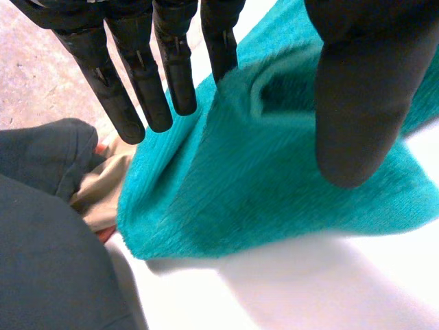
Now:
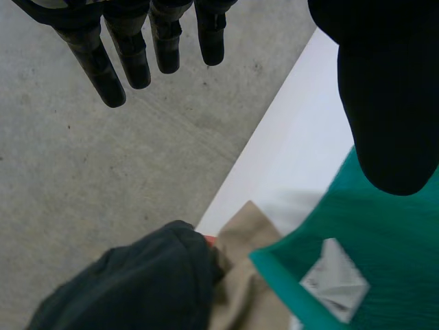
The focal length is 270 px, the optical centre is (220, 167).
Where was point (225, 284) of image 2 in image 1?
[104, 163]
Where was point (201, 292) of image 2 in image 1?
[79, 155]
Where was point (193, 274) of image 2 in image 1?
[76, 142]
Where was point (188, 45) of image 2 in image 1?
out of view
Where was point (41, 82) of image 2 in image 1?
out of view
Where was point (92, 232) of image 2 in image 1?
out of view
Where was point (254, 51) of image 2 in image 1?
out of view
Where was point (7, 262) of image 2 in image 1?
out of view
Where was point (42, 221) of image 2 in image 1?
out of view
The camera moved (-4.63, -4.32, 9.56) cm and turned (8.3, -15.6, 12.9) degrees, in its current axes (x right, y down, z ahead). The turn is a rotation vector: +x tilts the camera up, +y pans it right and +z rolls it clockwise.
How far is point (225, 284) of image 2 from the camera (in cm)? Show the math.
Match in image 1: (104, 163)
Lens distortion: small
Corrected for the turn = (104, 163) rotated by (-8.3, 15.6, -12.9) degrees = (188, 218)
Parallax in y = 218 - 284 = -66 px
Pixels from centre = 218 - 167 = 51 px
Depth = (focal length * move down - pixels from centre * move ahead) / parallax = (270 * (-4.32) - 51 * 9.56) / (-66) = (-1166.4 - 487.56) / (-66) = -1653.96 / (-66) = 25.1 cm
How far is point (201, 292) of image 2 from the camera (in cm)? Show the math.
Match in image 1: (79, 155)
Lens distortion: small
Corrected for the turn = (79, 155) rotated by (-8.3, 15.6, -12.9) degrees = (166, 215)
Parallax in y = 215 - 292 = -77 px
Pixels from centre = 215 - 167 = 48 px
Depth = (focal length * move down - pixels from centre * move ahead) / parallax = (270 * (-4.32) - 48 * 9.56) / (-77) = (-1166.4 - 458.88) / (-77) = -1625.28 / (-77) = 21.1 cm
